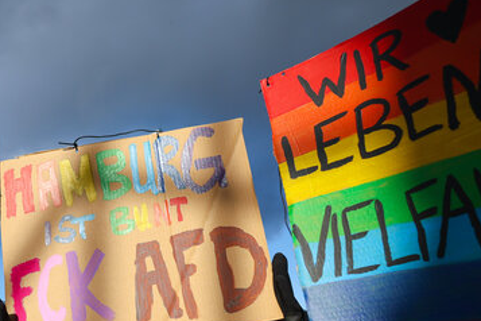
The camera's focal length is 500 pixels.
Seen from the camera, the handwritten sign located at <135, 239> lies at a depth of 92.8 cm.
